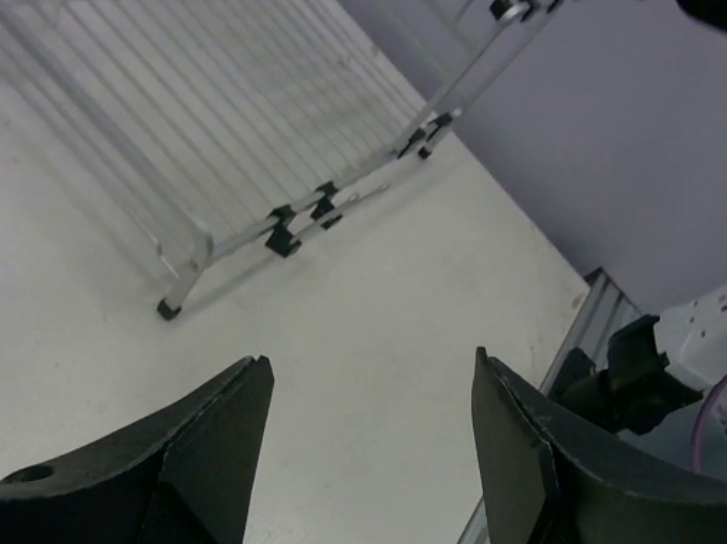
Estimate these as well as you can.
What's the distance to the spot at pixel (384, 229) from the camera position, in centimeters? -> Estimated at 60.9 cm.
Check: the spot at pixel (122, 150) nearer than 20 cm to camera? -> No.
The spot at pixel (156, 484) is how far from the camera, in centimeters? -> Around 8.3 cm.
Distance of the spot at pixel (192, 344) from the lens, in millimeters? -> 417 mm or so.
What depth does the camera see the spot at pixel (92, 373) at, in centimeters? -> The spot at pixel (92, 373) sits about 36.9 cm away.
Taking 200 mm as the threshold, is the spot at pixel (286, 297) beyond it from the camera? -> Yes.
